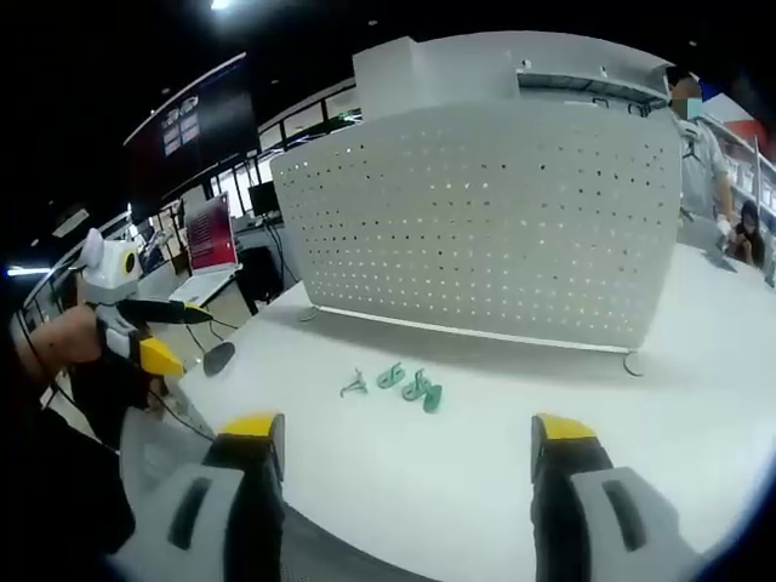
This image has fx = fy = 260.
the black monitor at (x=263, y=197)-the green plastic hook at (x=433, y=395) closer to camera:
the green plastic hook
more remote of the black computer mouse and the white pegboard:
the black computer mouse
